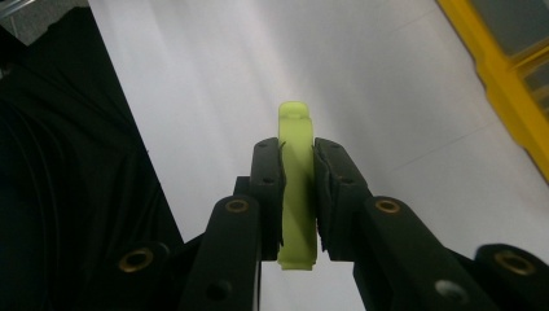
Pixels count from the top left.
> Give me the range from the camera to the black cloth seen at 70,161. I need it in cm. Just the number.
33.6
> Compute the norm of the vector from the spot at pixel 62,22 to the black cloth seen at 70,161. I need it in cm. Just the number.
20.3
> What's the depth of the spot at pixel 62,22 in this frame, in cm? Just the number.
38.7
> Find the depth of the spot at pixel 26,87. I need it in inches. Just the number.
14.3
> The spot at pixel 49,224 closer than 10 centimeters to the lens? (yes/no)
no
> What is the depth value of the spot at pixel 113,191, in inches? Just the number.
13.4
